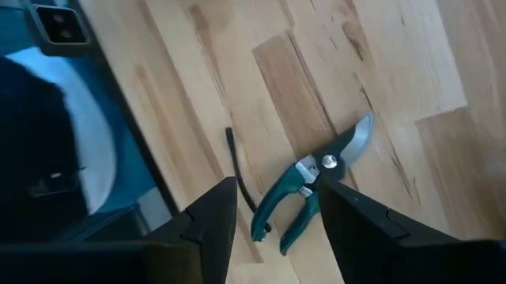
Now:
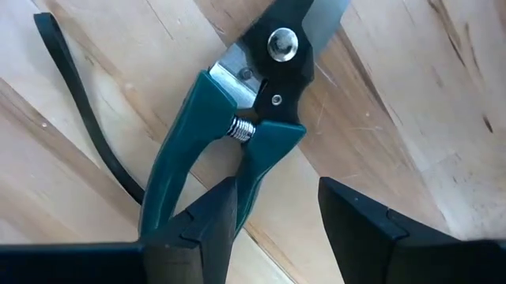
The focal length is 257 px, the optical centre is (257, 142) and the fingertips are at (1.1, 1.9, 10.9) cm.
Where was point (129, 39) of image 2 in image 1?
[254, 137]
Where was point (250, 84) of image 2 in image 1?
[313, 173]
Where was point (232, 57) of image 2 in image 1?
[306, 160]
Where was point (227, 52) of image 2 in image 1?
[304, 157]
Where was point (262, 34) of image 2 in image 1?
[320, 154]
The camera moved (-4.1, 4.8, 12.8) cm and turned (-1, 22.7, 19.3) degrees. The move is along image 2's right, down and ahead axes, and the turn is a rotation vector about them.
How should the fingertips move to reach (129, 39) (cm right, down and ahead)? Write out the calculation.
Same point in image 1: (254, 137)
Lens distortion: small
Without the rotation = (254, 137) rotated by (1, -22.7, -19.3) degrees = (146, 152)
Shift in y = 152 − 39 = 113 px
Pixels from centre = 152 − 142 = 10 px
Depth = (focal length × move down − pixels from centre × move ahead) / shift = (257 × 4.8 − 10 × 12.8) / 113 = (1233.6 − 128) / 113 = 1105.6 / 113 = 9.8 cm
Right of the camera = (x − centre x) × depth / focal length = (129 − 257) × 9.8 / 257 = -4.9 cm
Down from the camera = (y − centre y) × depth / focal length = (39 − 142) × 9.8 / 257 = -3.9 cm
Offset = (right, down, depth) − fingertips = (-4.9, -3.9, 9.8) − (1.1, 1.9, 10.9) = (-6.0, -5.8, -1.1) cm
Is that point where the fingertips would close? no
